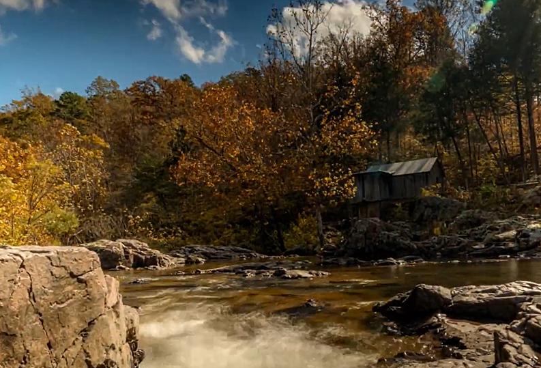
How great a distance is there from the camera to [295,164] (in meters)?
26.9

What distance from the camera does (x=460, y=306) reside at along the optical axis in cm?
862

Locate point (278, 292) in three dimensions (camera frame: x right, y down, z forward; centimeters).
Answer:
(22, 332, 1276)

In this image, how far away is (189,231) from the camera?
33.1 meters

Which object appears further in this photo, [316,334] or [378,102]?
[378,102]

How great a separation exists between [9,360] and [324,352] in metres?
4.98

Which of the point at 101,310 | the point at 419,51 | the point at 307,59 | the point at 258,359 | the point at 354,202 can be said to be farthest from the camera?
the point at 419,51

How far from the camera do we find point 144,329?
903 centimetres

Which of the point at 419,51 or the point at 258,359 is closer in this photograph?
the point at 258,359

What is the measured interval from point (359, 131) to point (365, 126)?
0.46 m

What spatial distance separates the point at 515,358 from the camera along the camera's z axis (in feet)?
18.1

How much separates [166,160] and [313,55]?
14867mm

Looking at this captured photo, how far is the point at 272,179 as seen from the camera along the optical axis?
27223 millimetres

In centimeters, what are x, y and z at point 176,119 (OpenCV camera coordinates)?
(-882, -608, 3811)

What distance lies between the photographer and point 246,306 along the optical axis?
11.0m

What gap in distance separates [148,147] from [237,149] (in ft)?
60.8

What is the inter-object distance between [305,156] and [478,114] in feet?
77.1

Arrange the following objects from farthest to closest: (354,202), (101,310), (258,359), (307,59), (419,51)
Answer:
(419,51)
(354,202)
(307,59)
(258,359)
(101,310)

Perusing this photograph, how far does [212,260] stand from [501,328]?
19.4 metres

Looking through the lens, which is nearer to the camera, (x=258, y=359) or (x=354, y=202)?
(x=258, y=359)

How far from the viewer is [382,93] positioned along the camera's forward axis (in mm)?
37668

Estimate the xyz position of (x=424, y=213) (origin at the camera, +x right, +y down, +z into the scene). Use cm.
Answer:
(1094, 207, 2972)

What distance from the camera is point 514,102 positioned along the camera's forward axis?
36.0m
